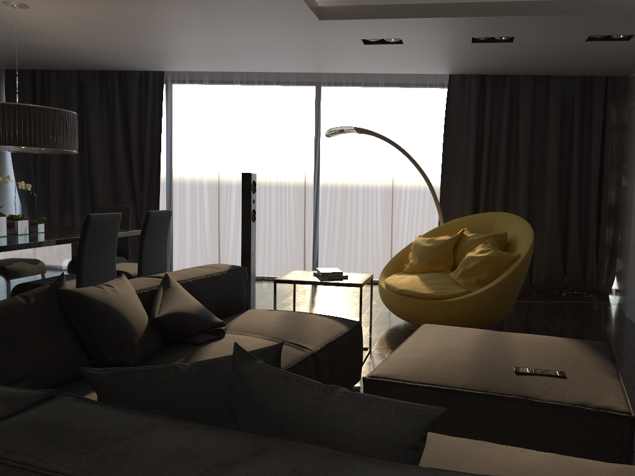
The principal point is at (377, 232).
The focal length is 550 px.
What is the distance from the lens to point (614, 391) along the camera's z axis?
2173 mm

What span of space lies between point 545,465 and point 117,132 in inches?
259

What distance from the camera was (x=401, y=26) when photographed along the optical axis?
4410 millimetres

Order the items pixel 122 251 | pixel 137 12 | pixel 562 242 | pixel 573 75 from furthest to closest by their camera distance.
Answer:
1. pixel 562 242
2. pixel 573 75
3. pixel 122 251
4. pixel 137 12

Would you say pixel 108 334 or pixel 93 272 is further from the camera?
pixel 93 272

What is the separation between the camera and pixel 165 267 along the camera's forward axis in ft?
15.3

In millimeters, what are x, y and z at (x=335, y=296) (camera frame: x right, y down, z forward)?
(-466, 704, 5996)

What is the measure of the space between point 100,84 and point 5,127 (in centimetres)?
315

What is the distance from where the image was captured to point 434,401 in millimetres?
2194

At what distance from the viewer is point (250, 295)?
12.7 feet

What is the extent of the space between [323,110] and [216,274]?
3886 mm

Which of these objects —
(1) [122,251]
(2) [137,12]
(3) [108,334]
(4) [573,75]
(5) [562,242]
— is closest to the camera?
(3) [108,334]

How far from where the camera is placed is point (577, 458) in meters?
1.61

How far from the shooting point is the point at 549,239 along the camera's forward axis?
250 inches

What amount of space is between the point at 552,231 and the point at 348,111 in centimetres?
284

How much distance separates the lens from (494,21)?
13.8 ft

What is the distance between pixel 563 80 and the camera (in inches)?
244

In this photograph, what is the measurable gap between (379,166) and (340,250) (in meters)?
1.16

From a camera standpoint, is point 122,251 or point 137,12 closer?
point 137,12

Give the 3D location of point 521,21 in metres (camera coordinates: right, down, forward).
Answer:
(1.11, -1.63, 4.21)

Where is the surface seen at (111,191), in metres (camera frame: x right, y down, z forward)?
(-3.33, -0.52, 6.83)

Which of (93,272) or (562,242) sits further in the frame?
(562,242)

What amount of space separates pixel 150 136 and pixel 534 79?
4645mm
